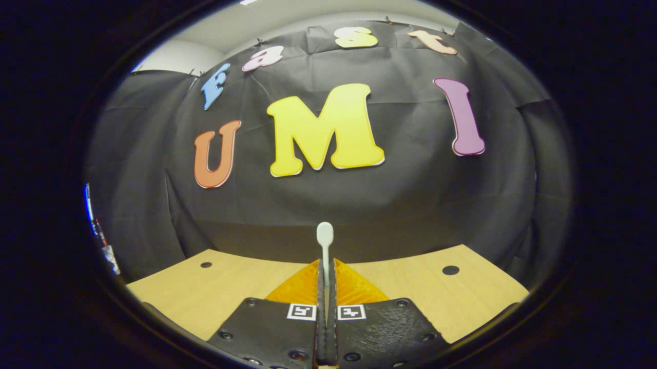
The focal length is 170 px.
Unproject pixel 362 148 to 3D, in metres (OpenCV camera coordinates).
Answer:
(0.093, -0.132, 0.453)

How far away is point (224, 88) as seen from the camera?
56.8cm

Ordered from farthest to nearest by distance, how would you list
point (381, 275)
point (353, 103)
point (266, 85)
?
1. point (266, 85)
2. point (353, 103)
3. point (381, 275)

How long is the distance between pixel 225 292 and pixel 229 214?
1.104ft

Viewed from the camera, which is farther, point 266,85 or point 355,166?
point 266,85

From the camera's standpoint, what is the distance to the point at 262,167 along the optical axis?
52.5 centimetres

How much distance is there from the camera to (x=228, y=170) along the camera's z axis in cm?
55.1

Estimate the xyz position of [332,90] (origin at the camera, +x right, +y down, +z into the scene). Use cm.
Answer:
(0.7, -37.9, 46.9)

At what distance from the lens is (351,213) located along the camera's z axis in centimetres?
46.6

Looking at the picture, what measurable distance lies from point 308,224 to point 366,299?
0.429 metres

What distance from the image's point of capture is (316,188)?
0.485m

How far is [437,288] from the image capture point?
0.276 metres

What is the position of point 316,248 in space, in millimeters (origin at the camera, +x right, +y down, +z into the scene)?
(-44, 218, 503)

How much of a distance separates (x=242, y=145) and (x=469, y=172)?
0.795 meters

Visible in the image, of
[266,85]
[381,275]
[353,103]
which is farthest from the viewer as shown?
[266,85]

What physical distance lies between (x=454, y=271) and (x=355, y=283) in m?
0.455

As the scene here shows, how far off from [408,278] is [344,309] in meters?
0.425

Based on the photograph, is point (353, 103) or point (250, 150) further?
point (250, 150)

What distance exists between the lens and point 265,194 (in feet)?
1.704

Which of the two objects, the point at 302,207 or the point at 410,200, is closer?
the point at 410,200

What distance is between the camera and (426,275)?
34.9cm

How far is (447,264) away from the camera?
364 millimetres

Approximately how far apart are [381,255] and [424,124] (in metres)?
0.484
